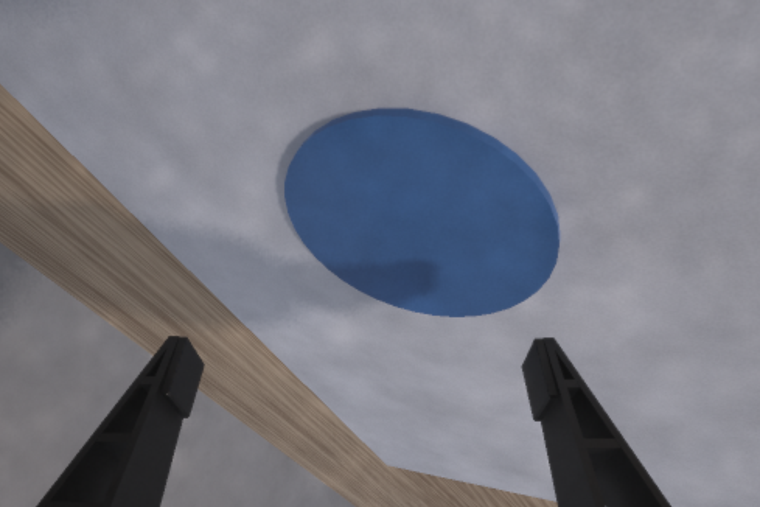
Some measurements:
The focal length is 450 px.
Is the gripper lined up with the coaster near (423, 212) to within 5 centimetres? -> yes
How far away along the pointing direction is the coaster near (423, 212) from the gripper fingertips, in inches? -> 1.5 inches in the pointing direction.
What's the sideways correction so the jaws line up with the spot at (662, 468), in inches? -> Close to 5.7 inches to the right.
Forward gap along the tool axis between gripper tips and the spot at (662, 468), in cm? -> 0.6 centimetres ahead.
